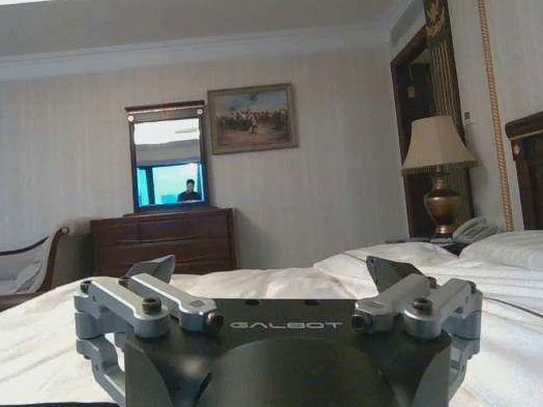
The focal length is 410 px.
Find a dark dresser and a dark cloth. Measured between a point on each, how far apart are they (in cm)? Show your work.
Dark dresser: pixel (199, 235), depth ≈ 321.6 cm
Dark cloth: pixel (187, 196), depth ≈ 370.6 cm
Gap across the image ≈ 32.8 cm
Depth gap = 370.6 − 321.6 = 49.0 cm
Straight-line distance = √(gap across the image² + depth gap²) = √(32.8² + 49.0²) = 59.0 cm
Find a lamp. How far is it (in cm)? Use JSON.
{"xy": [438, 147], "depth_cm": 229.6}
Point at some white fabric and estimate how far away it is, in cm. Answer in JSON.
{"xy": [10, 358], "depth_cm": 83.8}
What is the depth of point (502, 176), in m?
2.14
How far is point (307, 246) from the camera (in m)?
3.67
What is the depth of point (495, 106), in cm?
215.7
